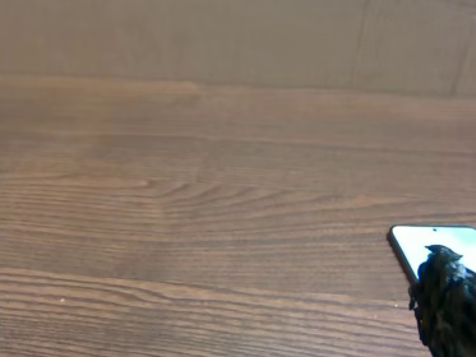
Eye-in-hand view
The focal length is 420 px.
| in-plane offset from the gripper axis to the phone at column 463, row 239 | 217 mm to the right, then 147 mm down |
